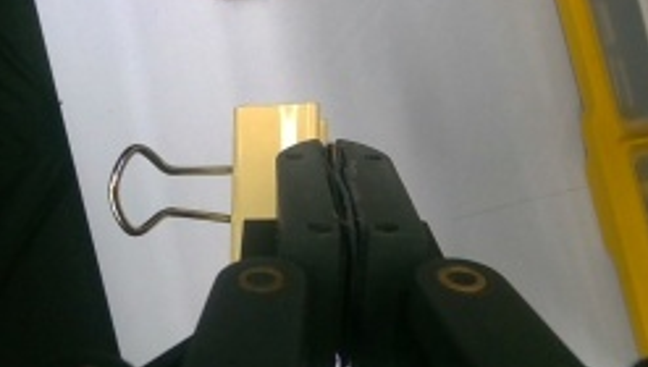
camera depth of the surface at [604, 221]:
13.1 inches
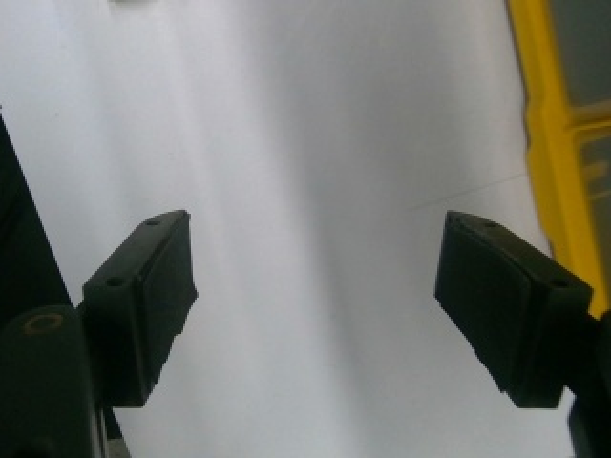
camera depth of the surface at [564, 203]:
9.6 inches
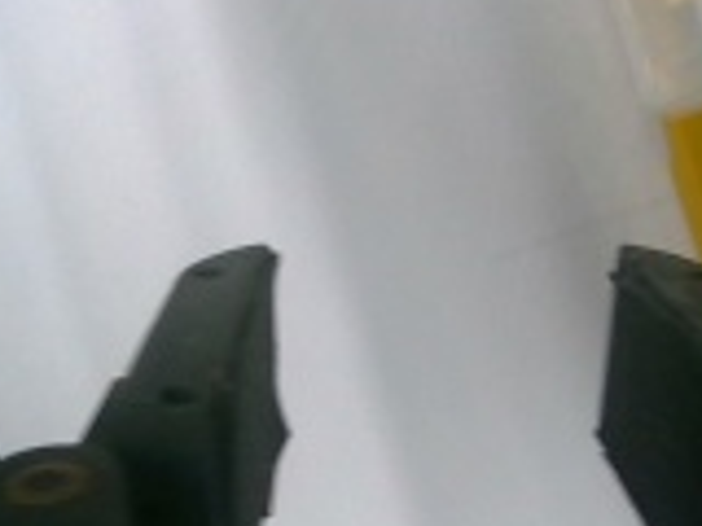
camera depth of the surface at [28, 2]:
14.8 inches
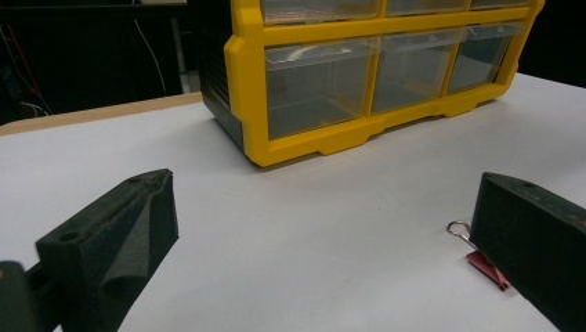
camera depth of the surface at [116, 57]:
57.5 inches
